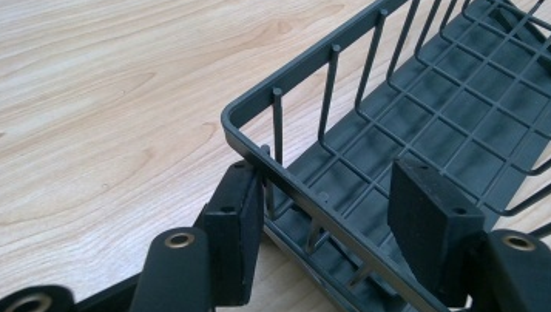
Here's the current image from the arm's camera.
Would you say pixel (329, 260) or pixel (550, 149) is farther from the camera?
pixel (550, 149)

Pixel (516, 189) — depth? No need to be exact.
approximately 7 inches

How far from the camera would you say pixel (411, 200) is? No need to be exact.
approximately 3 inches

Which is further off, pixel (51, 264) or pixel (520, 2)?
pixel (520, 2)

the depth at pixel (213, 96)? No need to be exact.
approximately 9 inches

